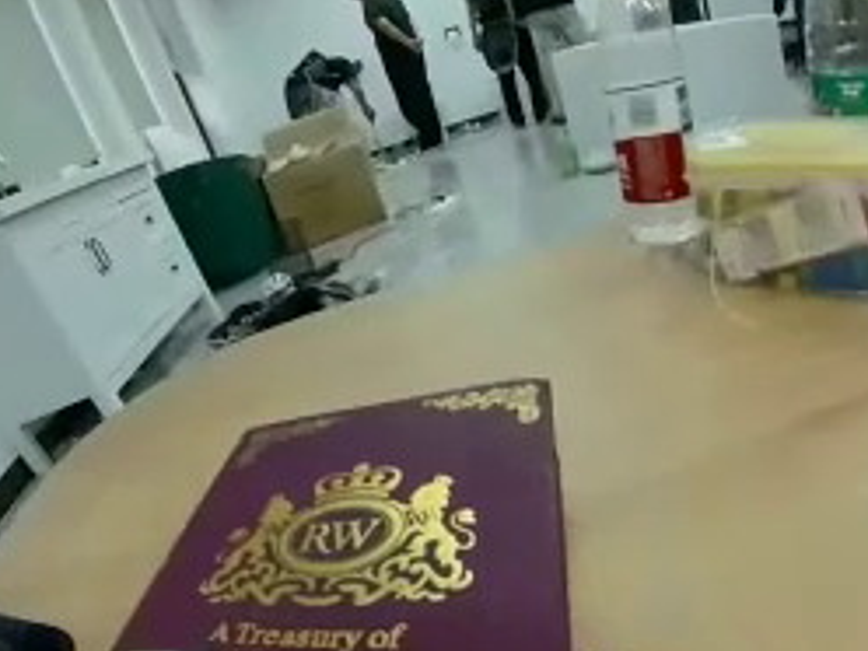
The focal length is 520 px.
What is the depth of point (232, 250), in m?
2.627
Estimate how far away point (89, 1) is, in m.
2.584
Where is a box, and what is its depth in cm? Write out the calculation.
Location: (320, 183)
Edges: (271, 197), (370, 160)
Size in pixels = sqrt((370 - 271)**2 + (197 - 160)**2) = 106 px
Actual size ~ 55.8 cm
Distance = focal length * actual size / size in pixels = 520 * 55.8 / 106 = 273.7 cm
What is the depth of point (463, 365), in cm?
33.3
